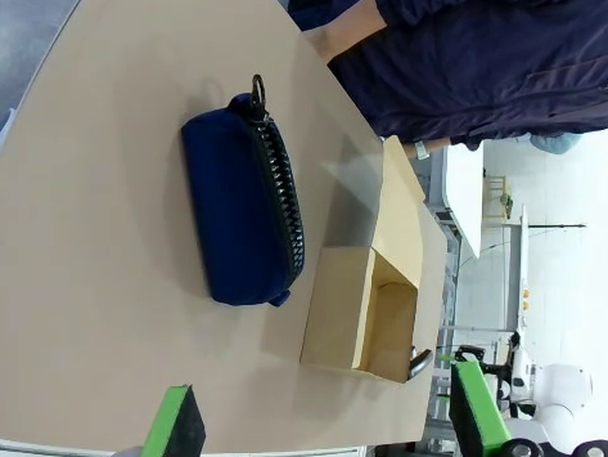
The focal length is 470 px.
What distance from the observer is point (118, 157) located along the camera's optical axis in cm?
40.5

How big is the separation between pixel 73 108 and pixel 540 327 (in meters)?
4.399

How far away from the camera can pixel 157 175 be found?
1.459 ft

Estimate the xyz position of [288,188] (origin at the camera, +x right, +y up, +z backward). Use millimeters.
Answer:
(-15, 39, -458)

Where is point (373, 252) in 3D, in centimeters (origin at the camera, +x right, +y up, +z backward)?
(10.2, -3.6, -67.6)

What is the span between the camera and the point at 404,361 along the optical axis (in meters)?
0.817

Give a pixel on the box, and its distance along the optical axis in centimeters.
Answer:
(341, 310), 65.9 centimeters

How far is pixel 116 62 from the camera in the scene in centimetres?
39.8

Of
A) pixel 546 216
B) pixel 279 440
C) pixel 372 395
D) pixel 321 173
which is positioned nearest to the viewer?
pixel 279 440

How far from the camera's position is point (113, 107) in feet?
1.305

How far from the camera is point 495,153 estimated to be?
4.840 metres

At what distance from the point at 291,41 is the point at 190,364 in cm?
46.7

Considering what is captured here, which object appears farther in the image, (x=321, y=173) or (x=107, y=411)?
(x=321, y=173)

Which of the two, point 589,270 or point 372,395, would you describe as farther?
point 589,270

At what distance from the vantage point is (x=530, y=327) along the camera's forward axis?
12.957 ft

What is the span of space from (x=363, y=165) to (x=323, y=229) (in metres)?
0.193

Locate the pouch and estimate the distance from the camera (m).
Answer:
(241, 207), 0.465 m

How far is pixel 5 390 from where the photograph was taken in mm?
298

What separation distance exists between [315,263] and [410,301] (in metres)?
0.256
